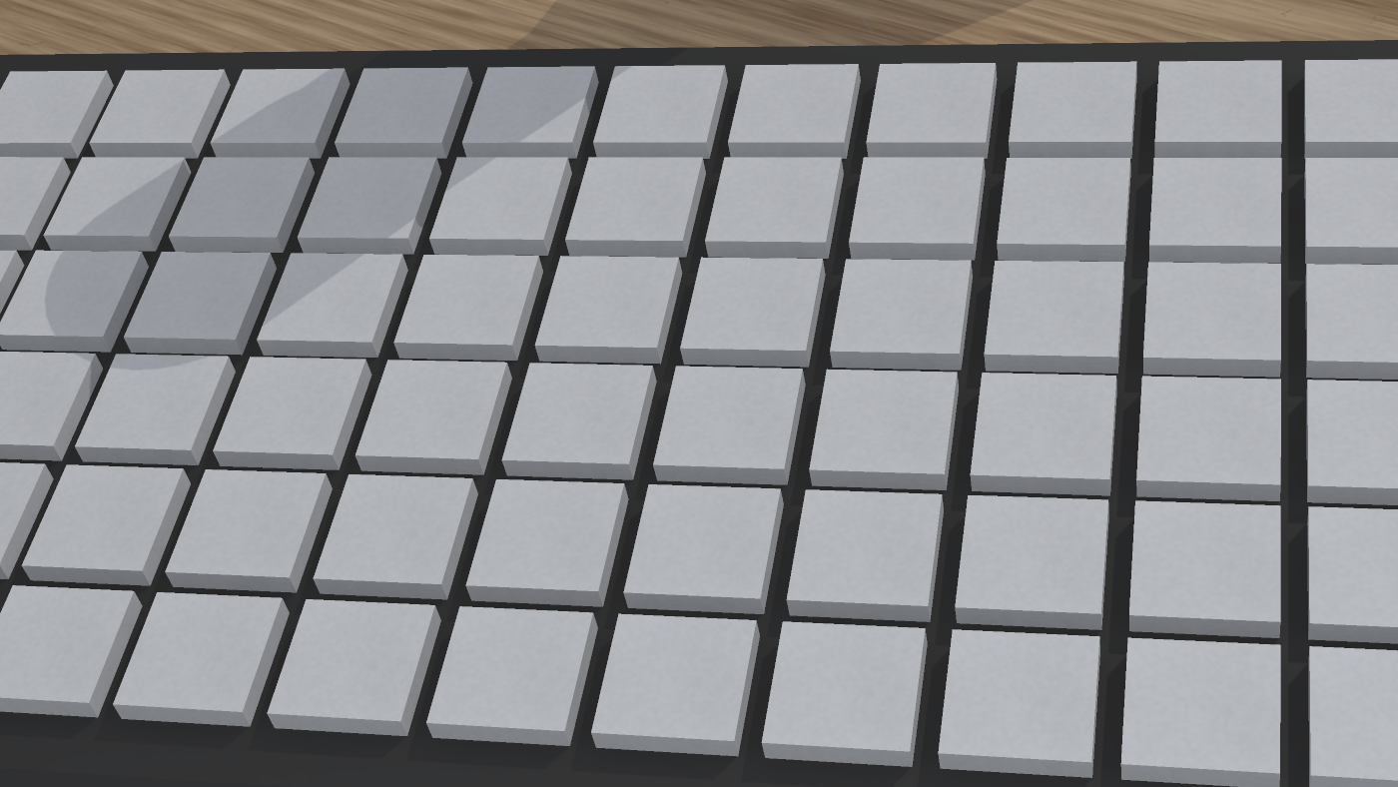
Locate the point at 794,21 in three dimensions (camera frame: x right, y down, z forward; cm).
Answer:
(1.5, -5.7, 35.1)

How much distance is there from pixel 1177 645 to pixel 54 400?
0.483ft

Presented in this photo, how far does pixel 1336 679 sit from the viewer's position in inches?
9.39

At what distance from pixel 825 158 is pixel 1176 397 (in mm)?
63

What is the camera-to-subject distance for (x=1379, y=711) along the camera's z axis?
23.5cm

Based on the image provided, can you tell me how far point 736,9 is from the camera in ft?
1.166

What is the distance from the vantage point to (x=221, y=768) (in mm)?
257

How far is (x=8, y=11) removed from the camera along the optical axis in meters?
0.385

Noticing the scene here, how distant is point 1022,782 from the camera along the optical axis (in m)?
0.240

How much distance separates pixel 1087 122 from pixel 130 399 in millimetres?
130

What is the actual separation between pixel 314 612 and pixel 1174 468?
101 millimetres

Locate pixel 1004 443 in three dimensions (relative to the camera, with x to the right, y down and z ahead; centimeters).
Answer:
(3.6, 0.6, 26.7)

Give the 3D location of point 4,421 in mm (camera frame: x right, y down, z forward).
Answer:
(-90, 4, 295)

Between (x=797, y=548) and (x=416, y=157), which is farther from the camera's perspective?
(x=416, y=157)

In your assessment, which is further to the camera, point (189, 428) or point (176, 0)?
point (176, 0)

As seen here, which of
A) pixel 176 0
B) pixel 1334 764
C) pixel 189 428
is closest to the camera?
pixel 1334 764

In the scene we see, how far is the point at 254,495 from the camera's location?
0.279 metres

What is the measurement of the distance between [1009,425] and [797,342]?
0.030 metres

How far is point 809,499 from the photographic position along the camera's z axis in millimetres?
266

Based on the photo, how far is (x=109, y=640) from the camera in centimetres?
26.8

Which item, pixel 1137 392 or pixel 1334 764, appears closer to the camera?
pixel 1334 764

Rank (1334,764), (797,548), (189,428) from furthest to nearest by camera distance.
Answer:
(189,428) > (797,548) > (1334,764)

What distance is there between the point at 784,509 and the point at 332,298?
0.235 feet
